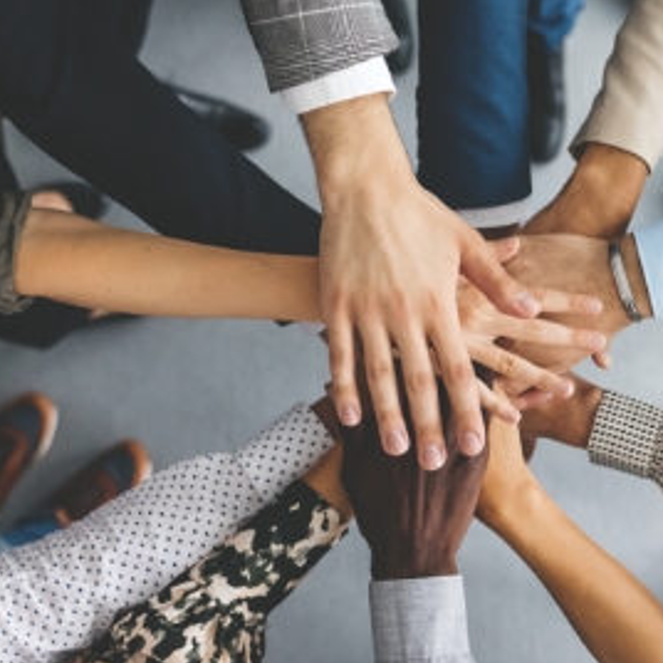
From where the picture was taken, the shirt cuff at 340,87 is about 107 cm away.
